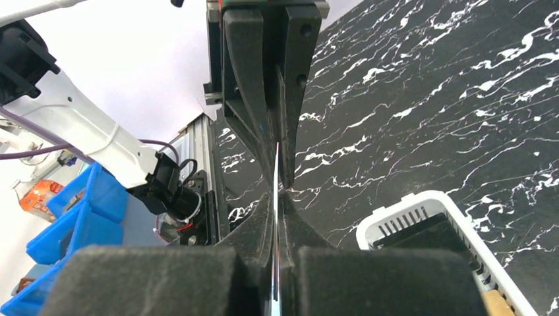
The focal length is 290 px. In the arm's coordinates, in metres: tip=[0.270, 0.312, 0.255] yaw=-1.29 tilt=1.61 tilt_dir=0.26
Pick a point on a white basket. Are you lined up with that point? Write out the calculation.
White basket: pixel (420, 207)
Going straight down, the gripper lands at: (393, 308)
Gap right in the picture ≈ 0.062 m
Gap up in the picture ≈ 0.087 m
Picture right, in the arm's axes = (cos(yaw), sin(yaw)) = (cos(-1.29), sin(-1.29)) = (0.277, -0.961)
Picture up, in the arm's axes = (-sin(yaw), cos(yaw)) = (0.961, 0.277)
Move = gap right × picture right + gap up × picture up = 0.062 × (0.277, -0.961) + 0.087 × (0.961, 0.277) = (0.101, -0.035) m
Goal = tip + move = (0.270, 0.312) + (0.101, -0.035) = (0.371, 0.277) m
Distance to move = √(0.101² + (-0.035)²) = 0.107 m
Lined up (within 0.02 m)? 0.107 ≥ 0.02, so no
